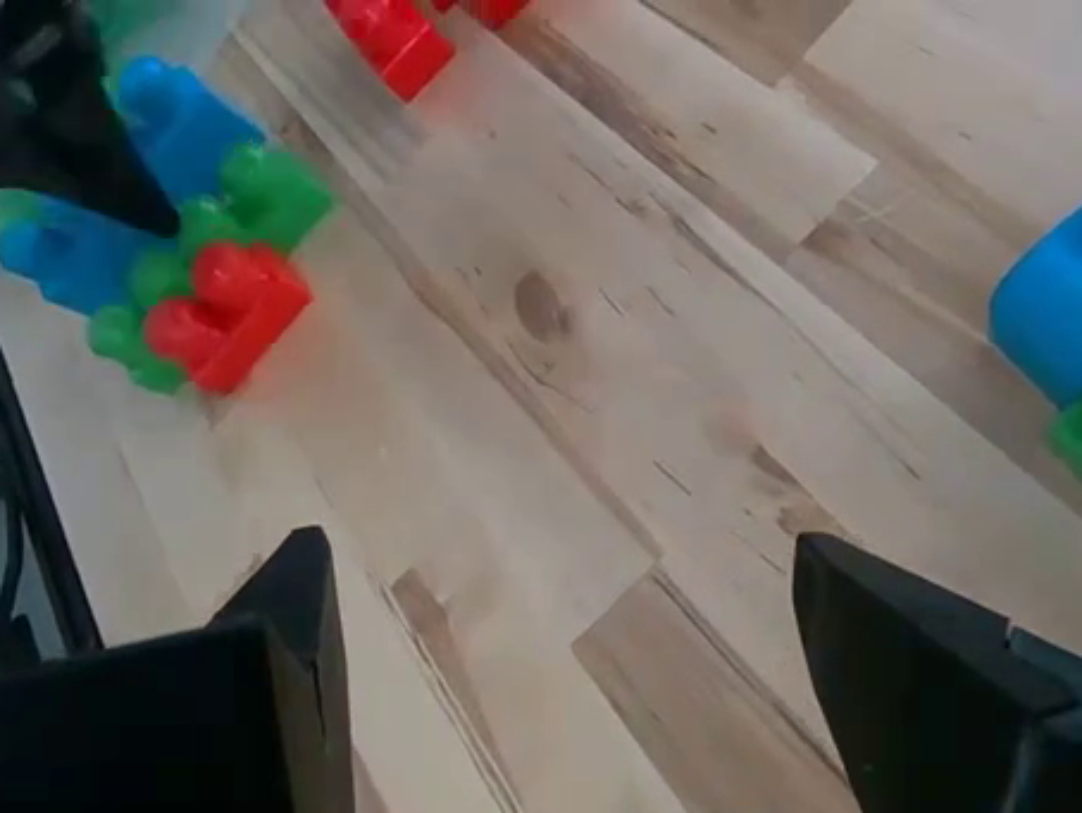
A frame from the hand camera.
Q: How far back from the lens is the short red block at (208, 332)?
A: 32.1 centimeters
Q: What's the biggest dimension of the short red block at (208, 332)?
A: 6.2 centimeters
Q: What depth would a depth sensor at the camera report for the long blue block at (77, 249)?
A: 36.1 centimeters
